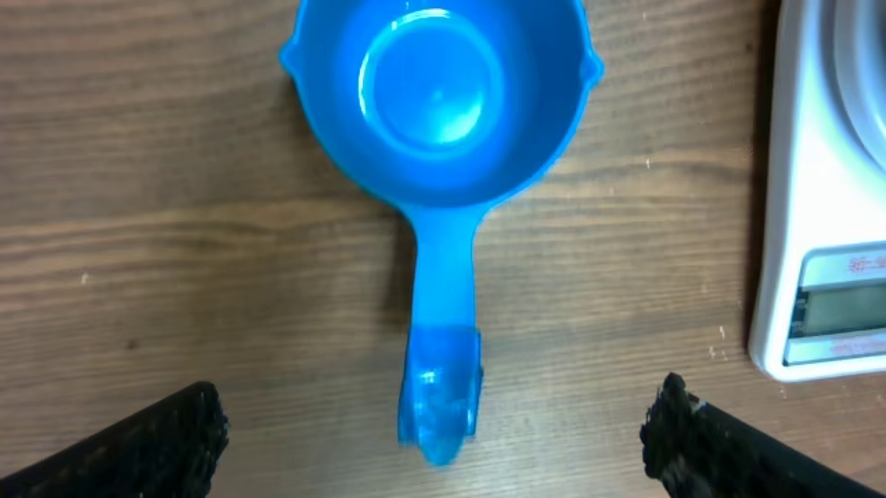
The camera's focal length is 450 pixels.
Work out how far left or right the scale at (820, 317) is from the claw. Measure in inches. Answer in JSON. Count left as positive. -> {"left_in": -6.4}
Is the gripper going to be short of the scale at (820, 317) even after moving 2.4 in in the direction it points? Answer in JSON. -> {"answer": true}
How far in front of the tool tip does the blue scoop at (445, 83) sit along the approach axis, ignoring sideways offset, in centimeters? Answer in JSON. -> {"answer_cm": 11.3}
